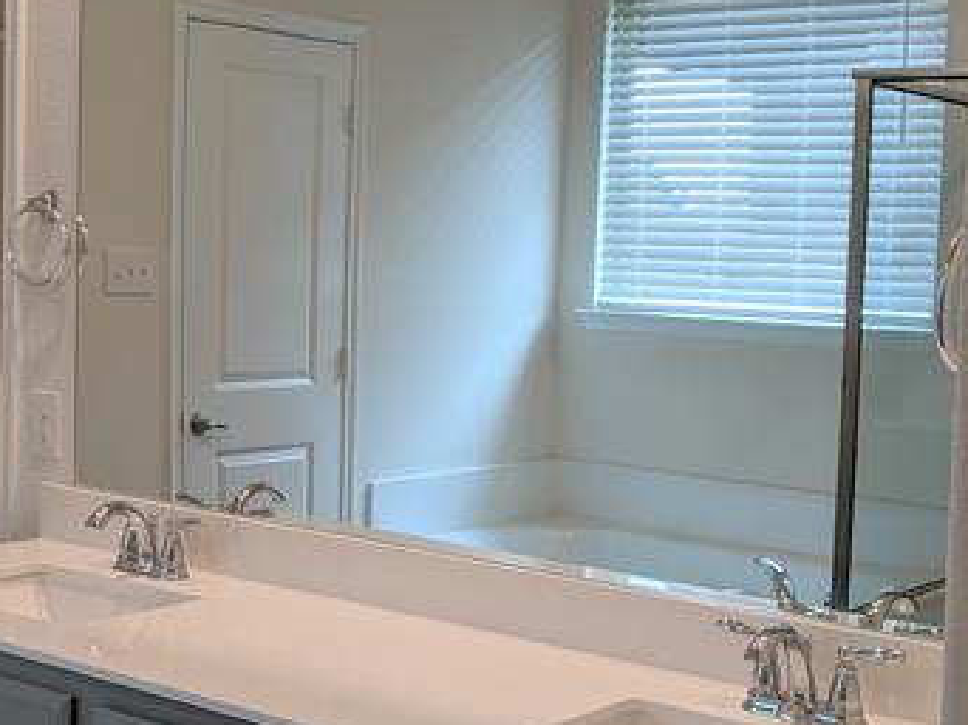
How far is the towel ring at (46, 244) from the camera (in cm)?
306.8
